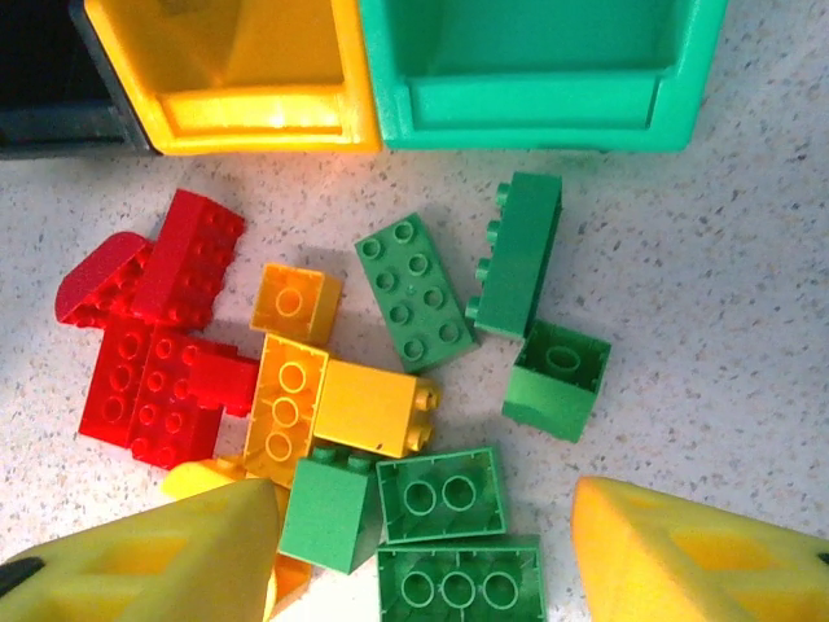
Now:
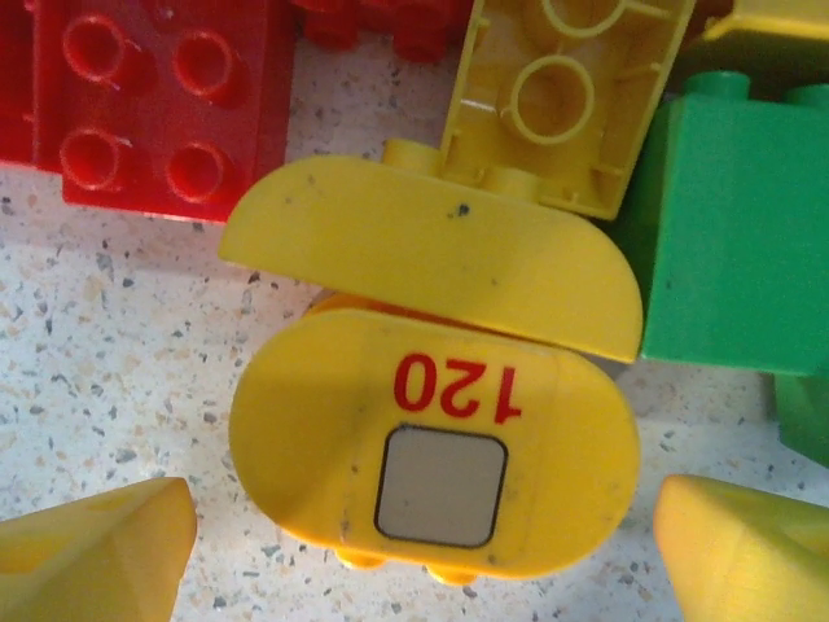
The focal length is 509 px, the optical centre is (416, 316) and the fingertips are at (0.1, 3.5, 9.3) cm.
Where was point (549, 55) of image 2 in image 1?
[277, 432]
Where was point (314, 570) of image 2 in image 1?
out of view
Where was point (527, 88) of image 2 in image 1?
[274, 440]
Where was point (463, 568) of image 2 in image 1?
out of view
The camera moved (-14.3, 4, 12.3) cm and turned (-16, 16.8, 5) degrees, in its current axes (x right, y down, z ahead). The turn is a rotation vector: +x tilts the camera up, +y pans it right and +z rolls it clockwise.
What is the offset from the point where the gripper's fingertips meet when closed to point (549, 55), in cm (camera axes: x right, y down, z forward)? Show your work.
Match in image 1: (277, 432)
Lens distortion: small
Without the rotation = (277, 432) rotated by (16, -16.8, -5) degrees = (110, 312)
Shift in x = 110 - 549 = -439 px
Pixels from centre = 110 - 416 = -306 px
Depth = (focal length * move right - pixels from centre * move ahead) / shift = (509 * (-14.3) - (-306) * 12.3) / (-439) = (-7278.7 - (-3763.8)) / (-439) = -3514.9 / (-439) = 8.0 cm
Right of the camera = (x - centre x) * depth / focal length = (549 - 416) * 8.0 / 509 = 2.1 cm
Down from the camera = (y - centre y) * depth / focal length = (55 - 316) * 8.0 / 509 = -4.1 cm
From the fingertips = (right, down, depth) - fingertips = (2.1, -4.1, 8.0) - (0.1, 3.5, 9.3) = (2.0, -7.6, -1.3) cm
Would the fingertips close on that exact spot? no
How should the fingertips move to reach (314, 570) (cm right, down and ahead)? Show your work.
Match in image 1: out of view, so can't triangulate
Depth by eye ~ 11.4 cm
Right of the camera = (x - centre x) * depth / focal length = (314 - 416) * 11.4 / 509 = -2.3 cm
Down from the camera = (y - centre y) * depth / focal length = (570 - 316) * 11.4 / 509 = 5.7 cm
From the fingertips = (right, down, depth) - fingertips = (-2.3, 5.7, 11.4) - (0.1, 3.5, 9.3) = (-2.4, 2.2, 2.1) cm
Would the fingertips close on that exact spot? no
